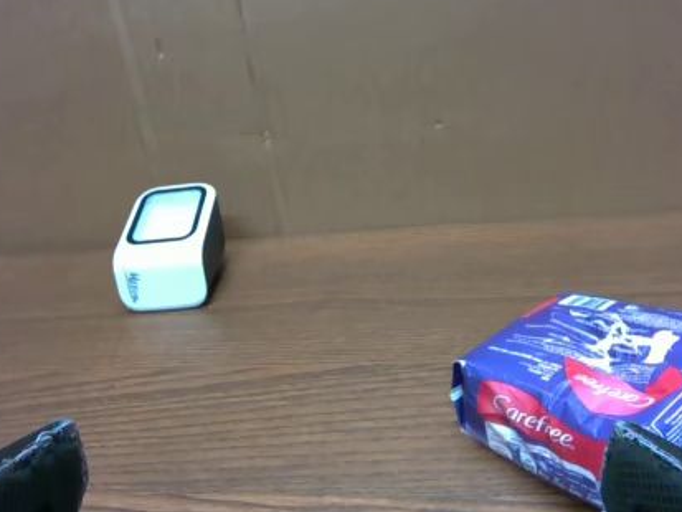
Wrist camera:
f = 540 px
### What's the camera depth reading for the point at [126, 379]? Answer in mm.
Its depth is about 434 mm.

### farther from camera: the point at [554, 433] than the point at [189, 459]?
No

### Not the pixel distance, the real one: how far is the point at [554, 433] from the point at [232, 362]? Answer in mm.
Roughly 260 mm in a straight line.

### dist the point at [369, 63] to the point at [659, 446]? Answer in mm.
About 543 mm, straight-line.

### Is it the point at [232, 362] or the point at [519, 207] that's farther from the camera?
I'd go with the point at [519, 207].

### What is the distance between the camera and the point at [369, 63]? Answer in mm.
Somewhere near 570 mm.

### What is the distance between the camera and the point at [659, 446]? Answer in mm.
About 80 mm from the camera.

